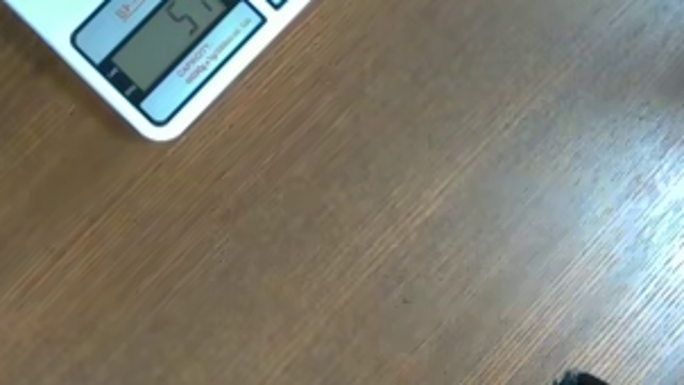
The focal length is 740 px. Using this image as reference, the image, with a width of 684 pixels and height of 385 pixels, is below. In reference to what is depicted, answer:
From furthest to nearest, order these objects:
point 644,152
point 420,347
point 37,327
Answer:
1. point 644,152
2. point 420,347
3. point 37,327

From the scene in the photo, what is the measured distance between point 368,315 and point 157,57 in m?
0.15

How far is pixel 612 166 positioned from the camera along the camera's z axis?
0.36m

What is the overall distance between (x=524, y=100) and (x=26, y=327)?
0.811ft

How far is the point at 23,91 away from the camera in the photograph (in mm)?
311

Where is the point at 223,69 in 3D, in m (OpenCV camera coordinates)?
(-0.052, -0.054, 0.314)

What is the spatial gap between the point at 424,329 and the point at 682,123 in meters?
0.15

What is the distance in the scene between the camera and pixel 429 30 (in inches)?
13.73

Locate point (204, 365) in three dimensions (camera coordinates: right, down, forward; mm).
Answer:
(-61, 76, 322)

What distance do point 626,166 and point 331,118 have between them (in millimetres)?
138

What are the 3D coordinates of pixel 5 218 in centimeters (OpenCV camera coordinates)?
(-14.8, 1.2, 30.7)

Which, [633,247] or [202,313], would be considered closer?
[202,313]

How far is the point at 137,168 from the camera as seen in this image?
319 mm

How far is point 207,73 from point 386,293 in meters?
0.13

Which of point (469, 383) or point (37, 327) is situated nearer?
point (37, 327)

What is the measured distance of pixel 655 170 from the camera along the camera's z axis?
367 mm

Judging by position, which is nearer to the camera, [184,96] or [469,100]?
[184,96]

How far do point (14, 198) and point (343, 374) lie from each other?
165 mm

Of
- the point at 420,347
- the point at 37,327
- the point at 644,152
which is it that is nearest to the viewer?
the point at 37,327

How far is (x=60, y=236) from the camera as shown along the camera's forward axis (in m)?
0.31

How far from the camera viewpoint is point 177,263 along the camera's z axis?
1.054ft

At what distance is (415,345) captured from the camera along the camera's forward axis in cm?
34.1

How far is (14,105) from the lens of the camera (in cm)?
31.0
